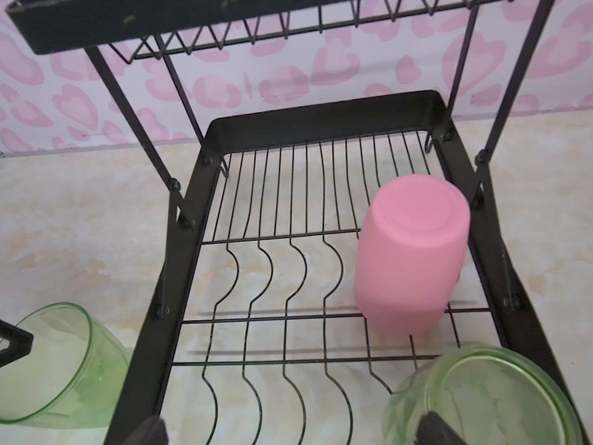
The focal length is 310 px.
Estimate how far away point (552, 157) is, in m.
0.369
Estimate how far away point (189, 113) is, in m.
0.337
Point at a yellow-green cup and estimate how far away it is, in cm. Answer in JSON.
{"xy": [497, 419], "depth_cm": 14.3}
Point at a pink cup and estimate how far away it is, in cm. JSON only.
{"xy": [410, 259], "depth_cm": 19.1}
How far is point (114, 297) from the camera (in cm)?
36.2
